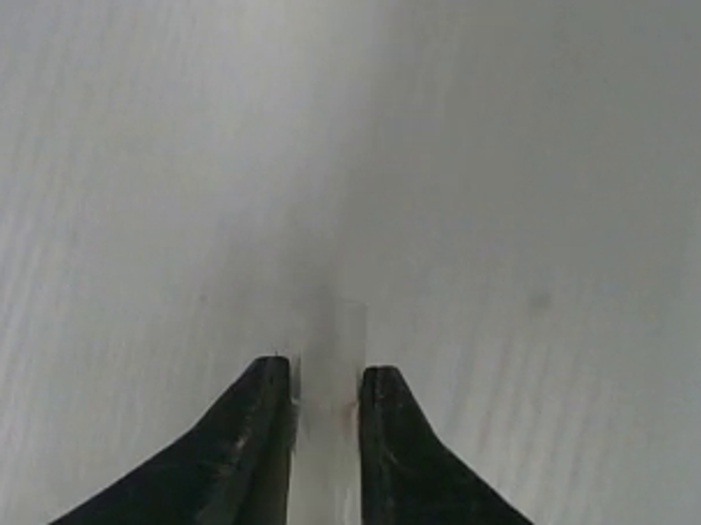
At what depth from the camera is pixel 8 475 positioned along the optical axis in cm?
16.0

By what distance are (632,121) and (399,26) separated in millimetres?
48

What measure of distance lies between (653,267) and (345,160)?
0.208ft

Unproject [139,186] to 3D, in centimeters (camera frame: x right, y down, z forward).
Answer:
(-3.6, -1.3, 15.7)

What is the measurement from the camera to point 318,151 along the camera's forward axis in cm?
16.1

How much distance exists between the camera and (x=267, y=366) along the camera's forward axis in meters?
0.144

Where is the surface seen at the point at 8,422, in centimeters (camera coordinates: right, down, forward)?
(-6.0, 2.8, 15.9)

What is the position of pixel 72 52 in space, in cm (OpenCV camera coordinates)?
(-4.7, -3.5, 15.3)

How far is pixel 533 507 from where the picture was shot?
17.7 centimetres

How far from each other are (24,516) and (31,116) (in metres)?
0.071

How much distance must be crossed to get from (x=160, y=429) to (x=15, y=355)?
0.094 feet

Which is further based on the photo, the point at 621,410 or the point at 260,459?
the point at 621,410

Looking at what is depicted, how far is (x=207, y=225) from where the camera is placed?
0.525 feet

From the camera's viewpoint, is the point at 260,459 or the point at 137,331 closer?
the point at 260,459

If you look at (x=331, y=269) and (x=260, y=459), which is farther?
(x=331, y=269)

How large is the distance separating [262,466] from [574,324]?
0.286ft

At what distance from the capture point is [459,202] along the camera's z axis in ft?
0.546

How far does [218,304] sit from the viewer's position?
0.531 feet

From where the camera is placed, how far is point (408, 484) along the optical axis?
92 mm

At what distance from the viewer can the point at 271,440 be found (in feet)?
0.375

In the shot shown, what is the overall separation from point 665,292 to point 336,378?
66mm
